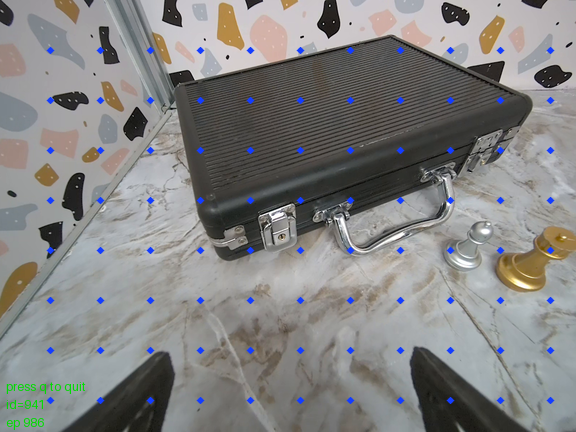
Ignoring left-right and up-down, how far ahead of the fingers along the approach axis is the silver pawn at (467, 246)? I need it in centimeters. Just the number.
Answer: 9.1
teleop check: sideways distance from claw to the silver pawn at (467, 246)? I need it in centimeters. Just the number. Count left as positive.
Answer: -13.1
